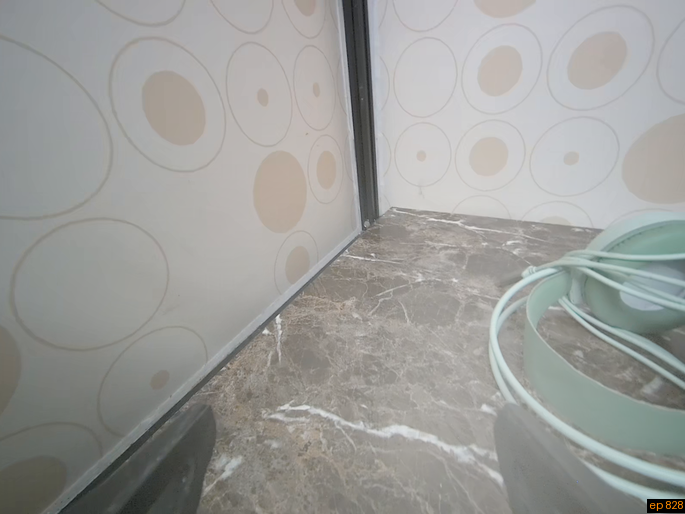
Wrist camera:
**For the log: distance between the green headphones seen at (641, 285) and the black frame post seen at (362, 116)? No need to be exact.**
437 millimetres.

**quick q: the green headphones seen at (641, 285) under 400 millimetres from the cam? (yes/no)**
Yes.

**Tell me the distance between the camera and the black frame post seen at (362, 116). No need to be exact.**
509 millimetres.

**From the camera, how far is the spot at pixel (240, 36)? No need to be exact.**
319 millimetres.

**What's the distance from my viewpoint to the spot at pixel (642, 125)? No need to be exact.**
353 millimetres.

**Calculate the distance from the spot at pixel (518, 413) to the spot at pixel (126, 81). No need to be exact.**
327 millimetres.

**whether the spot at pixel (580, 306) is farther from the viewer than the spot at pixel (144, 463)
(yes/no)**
Yes.

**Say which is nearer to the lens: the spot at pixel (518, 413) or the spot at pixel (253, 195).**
The spot at pixel (518, 413).

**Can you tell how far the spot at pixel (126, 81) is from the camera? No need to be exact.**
241 millimetres.

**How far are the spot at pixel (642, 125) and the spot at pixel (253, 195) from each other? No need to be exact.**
505 millimetres.

